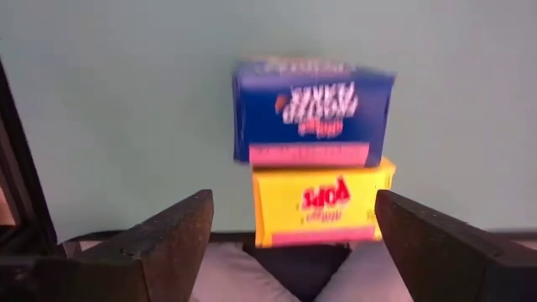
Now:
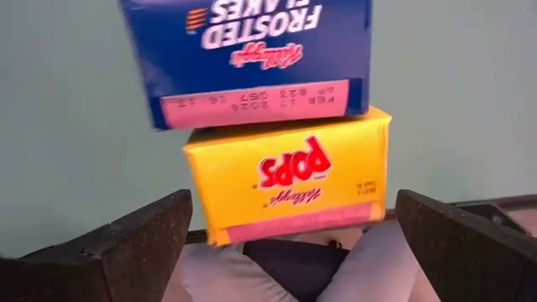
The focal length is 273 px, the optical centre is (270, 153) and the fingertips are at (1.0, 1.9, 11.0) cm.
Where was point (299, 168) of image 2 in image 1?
[329, 198]
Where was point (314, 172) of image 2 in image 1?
[338, 201]
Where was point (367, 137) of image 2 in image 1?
[377, 181]
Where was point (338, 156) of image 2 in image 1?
[356, 191]
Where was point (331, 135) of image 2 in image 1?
[353, 177]
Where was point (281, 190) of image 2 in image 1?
[315, 211]
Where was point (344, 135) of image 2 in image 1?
[362, 178]
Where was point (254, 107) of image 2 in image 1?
[306, 156]
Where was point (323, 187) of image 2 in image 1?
[343, 212]
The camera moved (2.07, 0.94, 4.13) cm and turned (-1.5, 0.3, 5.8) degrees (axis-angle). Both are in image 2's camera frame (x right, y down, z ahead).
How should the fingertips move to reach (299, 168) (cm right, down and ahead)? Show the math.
Same point in image 1: (329, 198)
Lens distortion: small
Without the rotation = (329, 198) rotated by (1.5, -0.3, -5.8) degrees = (331, 185)
Parallax in x = 331 − 299 = 32 px
Pixels from centre = 331 − 270 = 61 px
Depth = (focal length × move right − pixels from centre × move ahead) ÷ parallax = (273 × 2.07 − 61 × 4.13) ÷ 32 = (565.11 − 251.93) ÷ 32 = 313.18 ÷ 32 = 9.8 cm
Right of the camera = (x − centre x) × depth ÷ focal length = (299 − 270) × 9.8 ÷ 273 = 1.0 cm
Down from the camera = (y − centre y) × depth ÷ focal length = (168 − 153) × 9.8 ÷ 273 = 0.5 cm
Offset = (right, down, depth) − fingertips = (1.0, 0.5, 9.8) − (1.0, 1.9, 11.0) = (0.0, -1.4, -1.2) cm
Would the fingertips close on that exact spot? maybe
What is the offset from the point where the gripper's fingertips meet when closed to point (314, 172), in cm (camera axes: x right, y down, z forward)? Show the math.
Same point in image 1: (338, 201)
Lens distortion: small
Without the rotation = (338, 201) rotated by (1.5, -0.3, -5.8) degrees = (340, 187)
Parallax in x = 340 − 314 = 26 px
Pixels from centre = 340 − 270 = 70 px
Depth = (focal length × move right − pixels from centre × move ahead) ÷ parallax = (273 × 2.07 − 70 × 4.13) ÷ 26 = (565.11 − 289.1) ÷ 26 = 276.01 ÷ 26 = 10.6 cm
Right of the camera = (x − centre x) × depth ÷ focal length = (314 − 270) × 10.6 ÷ 273 = 1.7 cm
Down from the camera = (y − centre y) × depth ÷ focal length = (172 − 153) × 10.6 ÷ 273 = 0.7 cm
Offset = (right, down, depth) − fingertips = (1.7, 0.7, 10.6) − (1.0, 1.9, 11.0) = (0.7, -1.2, -0.4) cm
Would the fingertips close on that exact spot? maybe
